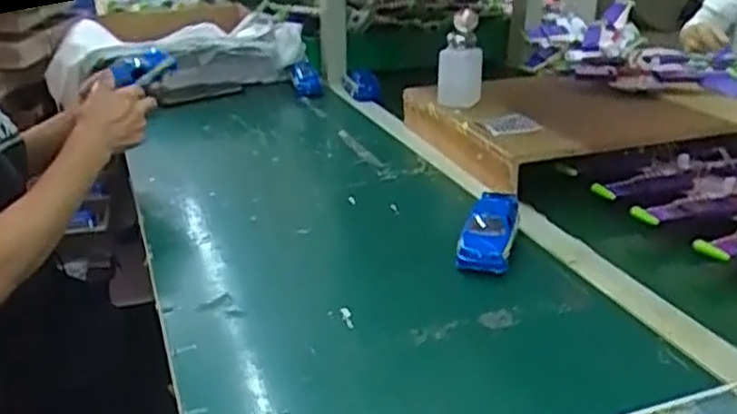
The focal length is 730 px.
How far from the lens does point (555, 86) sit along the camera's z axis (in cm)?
113.0

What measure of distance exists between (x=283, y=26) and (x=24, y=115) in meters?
0.660

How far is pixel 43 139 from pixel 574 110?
2.491ft

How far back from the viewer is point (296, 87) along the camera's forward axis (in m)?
1.215

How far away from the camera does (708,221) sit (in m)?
0.775

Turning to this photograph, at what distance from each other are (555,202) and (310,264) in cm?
31.3

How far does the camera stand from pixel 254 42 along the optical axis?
126.8cm

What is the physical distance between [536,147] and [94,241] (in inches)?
28.61

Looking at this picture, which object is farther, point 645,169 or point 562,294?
point 645,169

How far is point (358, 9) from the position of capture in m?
1.369

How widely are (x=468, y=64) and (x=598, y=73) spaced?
268 mm

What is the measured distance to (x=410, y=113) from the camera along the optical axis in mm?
1069

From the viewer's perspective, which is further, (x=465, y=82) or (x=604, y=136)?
(x=604, y=136)

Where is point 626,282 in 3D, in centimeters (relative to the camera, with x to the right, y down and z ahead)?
(24.8, 7.3, 69.8)

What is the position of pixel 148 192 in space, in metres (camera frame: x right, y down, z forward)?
(-0.300, -0.020, 0.992)

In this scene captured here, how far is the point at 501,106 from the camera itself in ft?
3.657

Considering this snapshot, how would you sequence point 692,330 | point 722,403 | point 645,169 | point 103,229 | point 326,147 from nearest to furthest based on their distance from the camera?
point 722,403 < point 692,330 < point 645,169 < point 326,147 < point 103,229

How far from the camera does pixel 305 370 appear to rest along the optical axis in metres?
0.614

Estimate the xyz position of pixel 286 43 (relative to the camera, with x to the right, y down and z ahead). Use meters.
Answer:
(-0.138, -0.276, 1.223)

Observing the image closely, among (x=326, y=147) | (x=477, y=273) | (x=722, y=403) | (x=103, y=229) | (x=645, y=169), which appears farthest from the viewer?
(x=103, y=229)

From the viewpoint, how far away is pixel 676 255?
75.4 centimetres

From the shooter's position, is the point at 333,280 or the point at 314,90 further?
the point at 314,90

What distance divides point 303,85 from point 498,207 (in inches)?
21.86
